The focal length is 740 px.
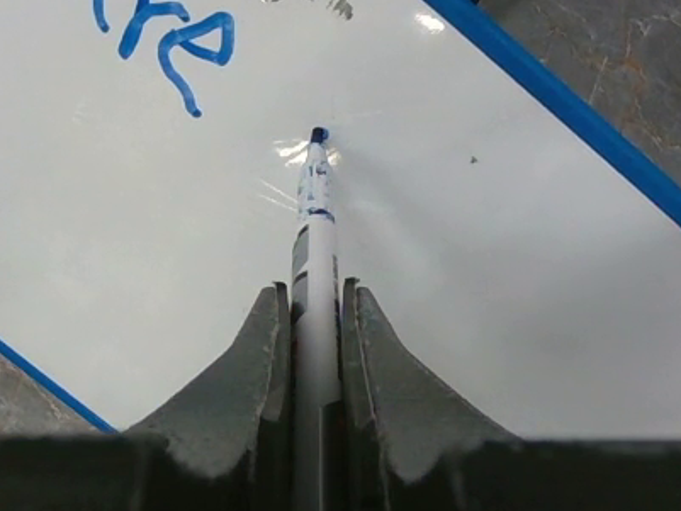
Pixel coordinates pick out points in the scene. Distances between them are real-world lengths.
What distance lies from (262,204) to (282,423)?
0.13 m

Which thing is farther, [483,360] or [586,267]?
[483,360]

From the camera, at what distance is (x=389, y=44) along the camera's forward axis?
0.555 feet

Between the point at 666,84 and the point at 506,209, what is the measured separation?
0.21 m

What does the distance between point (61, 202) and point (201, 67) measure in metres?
0.07

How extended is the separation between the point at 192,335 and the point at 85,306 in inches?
1.61

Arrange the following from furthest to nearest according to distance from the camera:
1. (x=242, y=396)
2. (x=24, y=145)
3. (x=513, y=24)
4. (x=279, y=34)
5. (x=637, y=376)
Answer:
(x=513, y=24)
(x=24, y=145)
(x=637, y=376)
(x=279, y=34)
(x=242, y=396)

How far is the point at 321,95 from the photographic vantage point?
0.18 m

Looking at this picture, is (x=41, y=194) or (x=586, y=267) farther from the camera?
(x=41, y=194)

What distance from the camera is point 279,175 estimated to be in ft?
0.65

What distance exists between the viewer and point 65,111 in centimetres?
20.8

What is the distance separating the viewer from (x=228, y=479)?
0.04 metres

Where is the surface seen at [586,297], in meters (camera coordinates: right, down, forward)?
(0.063, 0.011, 0.190)

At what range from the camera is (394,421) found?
0.08 metres

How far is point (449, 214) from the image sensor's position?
0.619 feet

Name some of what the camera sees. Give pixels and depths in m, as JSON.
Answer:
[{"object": "marker", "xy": [311, 218], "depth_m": 0.156}]

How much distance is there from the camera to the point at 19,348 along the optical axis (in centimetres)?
27.6

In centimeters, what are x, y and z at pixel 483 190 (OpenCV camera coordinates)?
(3.5, -1.6, 18.2)
